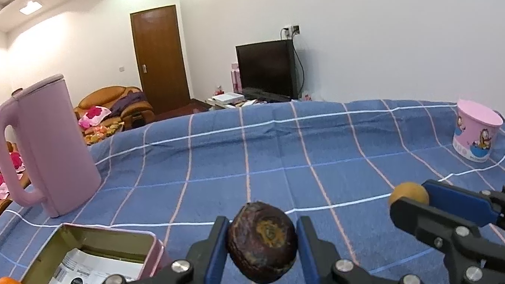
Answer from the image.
Which of the dark purple wrinkled fruit or the blue checked cloth is the shorter distance from the camera?
(A) the blue checked cloth
(B) the dark purple wrinkled fruit
=> B
Can you tell whether the dark purple wrinkled fruit is broader than 5.8 cm?
(A) Yes
(B) No
=> B
